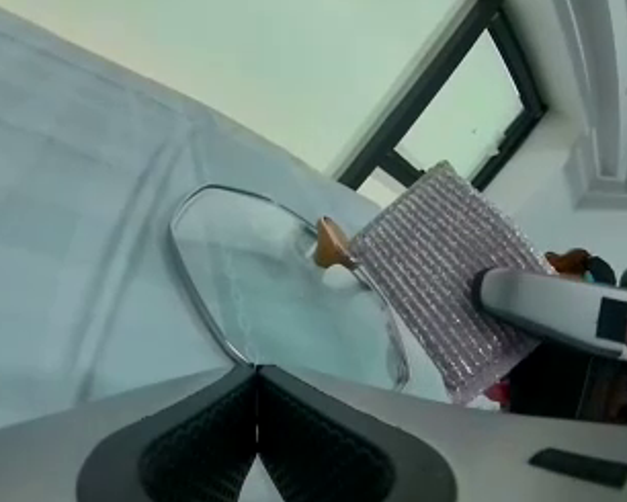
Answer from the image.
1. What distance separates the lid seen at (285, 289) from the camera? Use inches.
~12.5 inches.
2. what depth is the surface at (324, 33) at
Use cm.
~95.5 centimetres.
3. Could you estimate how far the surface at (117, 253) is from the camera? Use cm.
~19.5 centimetres.
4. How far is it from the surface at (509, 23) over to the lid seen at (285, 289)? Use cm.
~164.4 centimetres.
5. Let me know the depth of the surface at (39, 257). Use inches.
~5.7 inches.
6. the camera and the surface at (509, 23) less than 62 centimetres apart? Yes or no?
No.
